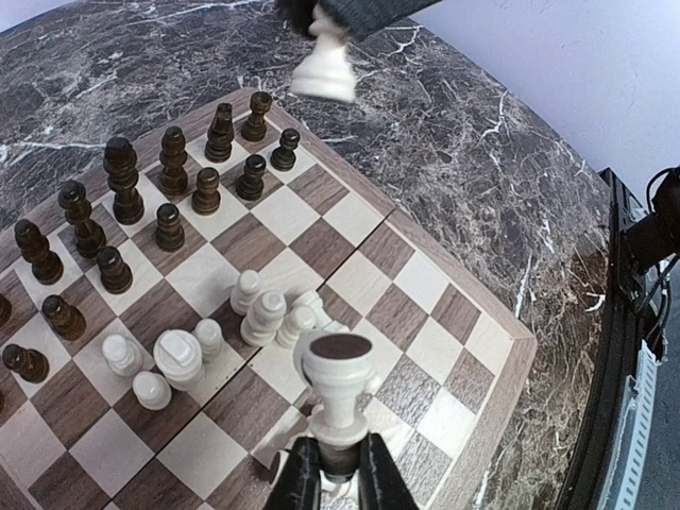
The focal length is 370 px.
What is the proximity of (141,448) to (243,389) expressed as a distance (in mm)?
55

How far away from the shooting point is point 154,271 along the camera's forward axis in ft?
0.546

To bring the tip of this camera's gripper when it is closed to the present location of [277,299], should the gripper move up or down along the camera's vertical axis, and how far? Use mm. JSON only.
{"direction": "up", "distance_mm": 38}

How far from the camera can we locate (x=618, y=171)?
1.662ft

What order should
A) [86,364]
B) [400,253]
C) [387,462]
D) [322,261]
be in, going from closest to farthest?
[387,462] < [86,364] < [322,261] < [400,253]

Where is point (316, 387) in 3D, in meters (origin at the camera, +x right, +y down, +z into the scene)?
(-0.003, 0.029, 0.078)

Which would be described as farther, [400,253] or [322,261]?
[400,253]

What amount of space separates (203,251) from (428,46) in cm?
46.7

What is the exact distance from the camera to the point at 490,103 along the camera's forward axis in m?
0.436

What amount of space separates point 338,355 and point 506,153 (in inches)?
15.45

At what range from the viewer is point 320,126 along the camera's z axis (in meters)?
0.294

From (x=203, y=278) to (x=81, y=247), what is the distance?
2.57 inches

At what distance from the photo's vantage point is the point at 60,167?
0.200 m

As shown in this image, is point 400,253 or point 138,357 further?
point 400,253

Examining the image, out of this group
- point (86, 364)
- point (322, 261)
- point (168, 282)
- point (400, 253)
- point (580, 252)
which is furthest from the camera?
point (580, 252)

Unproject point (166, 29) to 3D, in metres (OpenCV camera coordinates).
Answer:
(-0.172, -0.238, 0.304)

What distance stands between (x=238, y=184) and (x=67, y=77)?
21.9 cm

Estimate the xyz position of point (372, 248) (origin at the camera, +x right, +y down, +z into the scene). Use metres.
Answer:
(0.025, -0.005, 0.217)

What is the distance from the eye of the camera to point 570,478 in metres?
0.209

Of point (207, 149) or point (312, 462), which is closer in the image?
point (312, 462)

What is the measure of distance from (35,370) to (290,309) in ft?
0.419

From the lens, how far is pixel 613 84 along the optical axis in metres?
0.425

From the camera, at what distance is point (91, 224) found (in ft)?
0.477

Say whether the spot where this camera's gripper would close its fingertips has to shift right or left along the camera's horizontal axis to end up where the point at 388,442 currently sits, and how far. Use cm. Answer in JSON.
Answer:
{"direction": "right", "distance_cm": 2.6}

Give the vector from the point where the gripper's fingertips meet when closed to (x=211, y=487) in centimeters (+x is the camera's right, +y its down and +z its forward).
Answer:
(-5.4, 4.6, 3.8)

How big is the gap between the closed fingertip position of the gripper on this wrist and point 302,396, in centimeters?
7.4

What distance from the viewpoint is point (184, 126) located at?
0.698 ft
